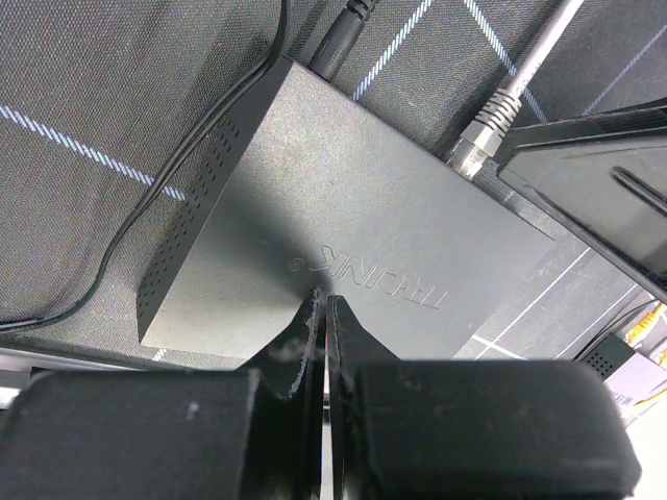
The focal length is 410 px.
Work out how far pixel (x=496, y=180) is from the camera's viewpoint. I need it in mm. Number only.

191

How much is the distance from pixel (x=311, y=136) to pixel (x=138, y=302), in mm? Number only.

86

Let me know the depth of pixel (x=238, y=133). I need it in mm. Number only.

114

